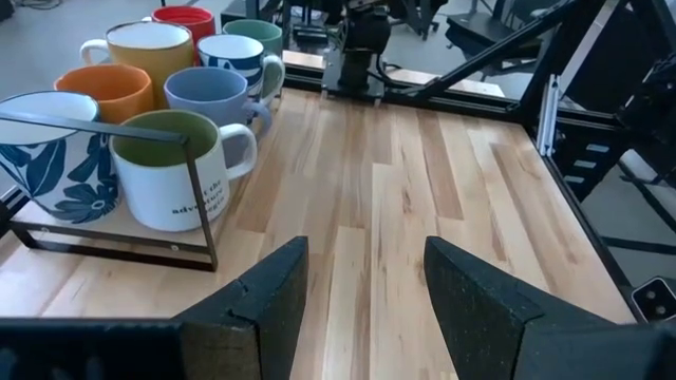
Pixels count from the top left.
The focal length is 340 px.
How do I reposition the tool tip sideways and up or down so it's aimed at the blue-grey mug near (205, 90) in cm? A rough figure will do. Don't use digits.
Left seventeen centimetres and up three centimetres

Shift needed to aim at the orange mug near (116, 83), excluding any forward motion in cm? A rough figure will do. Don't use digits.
Left twenty-seven centimetres and up four centimetres

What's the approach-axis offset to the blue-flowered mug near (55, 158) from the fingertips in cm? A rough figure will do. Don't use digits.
Seventeen centimetres

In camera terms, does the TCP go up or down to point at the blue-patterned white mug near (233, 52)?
Up

